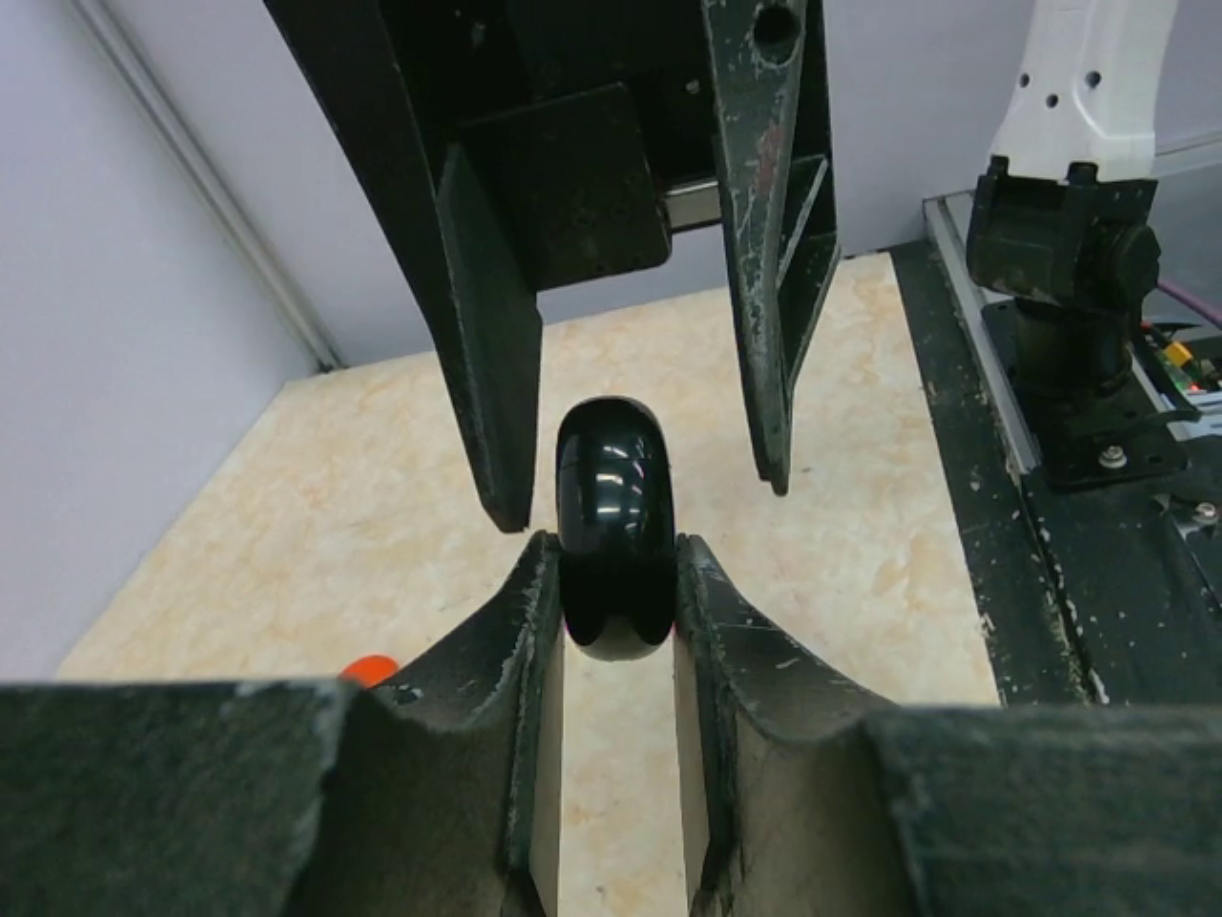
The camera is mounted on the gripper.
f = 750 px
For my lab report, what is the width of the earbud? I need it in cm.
1.9

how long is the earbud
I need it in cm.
4.6

